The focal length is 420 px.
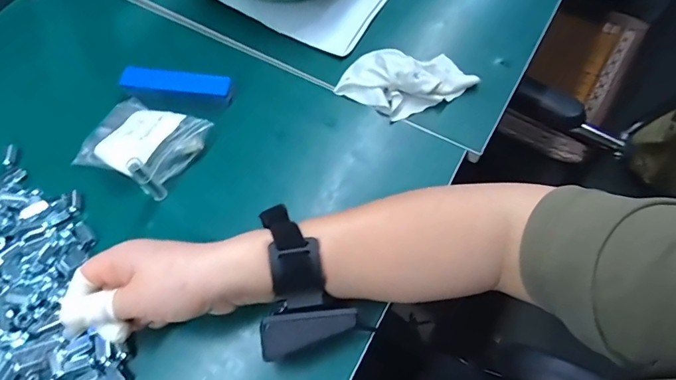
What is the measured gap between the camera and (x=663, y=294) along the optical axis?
224 mm

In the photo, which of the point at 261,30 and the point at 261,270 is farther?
the point at 261,30

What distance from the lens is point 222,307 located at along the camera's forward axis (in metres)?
0.300

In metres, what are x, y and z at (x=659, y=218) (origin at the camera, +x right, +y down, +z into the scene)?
(0.189, 0.017, 0.249)

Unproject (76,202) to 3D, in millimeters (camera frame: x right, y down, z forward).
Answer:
(-234, 11, 380)

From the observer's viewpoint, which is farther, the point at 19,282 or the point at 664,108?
the point at 664,108

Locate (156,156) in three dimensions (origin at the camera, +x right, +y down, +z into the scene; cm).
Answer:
(-16.7, -3.1, 39.0)

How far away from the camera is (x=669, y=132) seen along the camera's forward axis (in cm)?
106.3

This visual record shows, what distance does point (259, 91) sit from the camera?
1.425 feet

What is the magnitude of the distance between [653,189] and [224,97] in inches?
48.52

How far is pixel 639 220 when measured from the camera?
250mm

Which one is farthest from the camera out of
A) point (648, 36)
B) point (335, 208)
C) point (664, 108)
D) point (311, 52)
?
point (648, 36)

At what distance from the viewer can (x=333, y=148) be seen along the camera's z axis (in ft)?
1.353

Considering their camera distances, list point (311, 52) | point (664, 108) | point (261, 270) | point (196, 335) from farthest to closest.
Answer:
point (664, 108), point (311, 52), point (196, 335), point (261, 270)

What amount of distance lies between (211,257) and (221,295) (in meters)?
0.027

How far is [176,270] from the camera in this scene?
0.913 ft

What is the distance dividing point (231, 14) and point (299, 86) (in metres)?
0.128

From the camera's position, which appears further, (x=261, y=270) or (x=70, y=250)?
(x=70, y=250)

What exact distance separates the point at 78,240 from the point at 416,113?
0.333 m

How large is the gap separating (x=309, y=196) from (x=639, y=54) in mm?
789

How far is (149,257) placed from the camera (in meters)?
0.283

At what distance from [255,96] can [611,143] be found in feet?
1.531

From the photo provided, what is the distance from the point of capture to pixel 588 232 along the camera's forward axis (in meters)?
0.278
